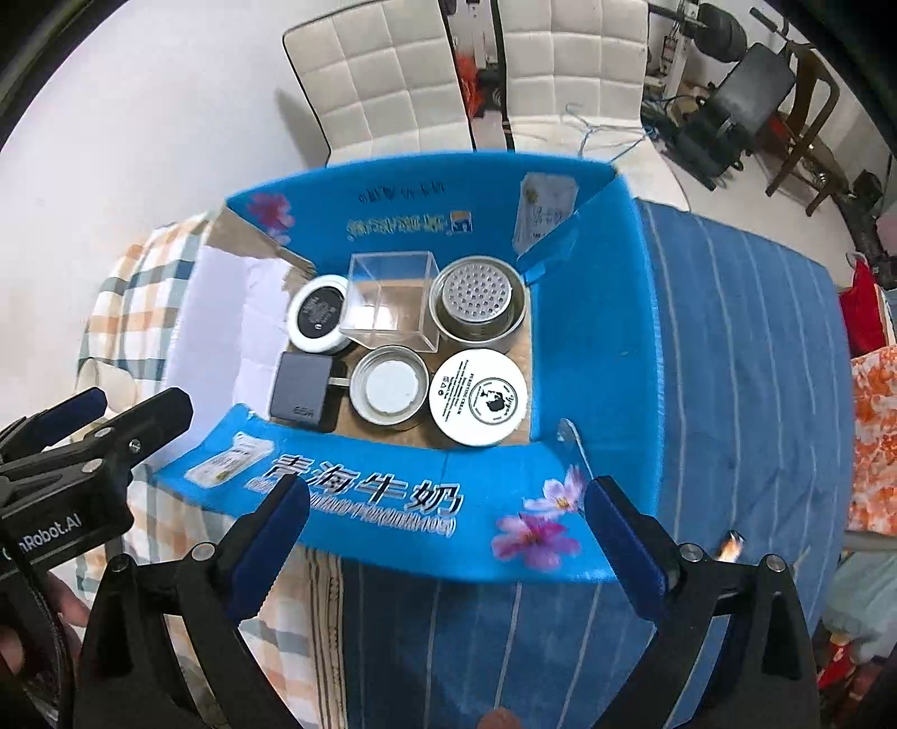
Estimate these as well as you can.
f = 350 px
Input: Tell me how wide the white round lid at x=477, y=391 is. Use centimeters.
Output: 6.5 cm
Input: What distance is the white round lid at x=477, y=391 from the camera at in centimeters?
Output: Estimated at 22.6 cm.
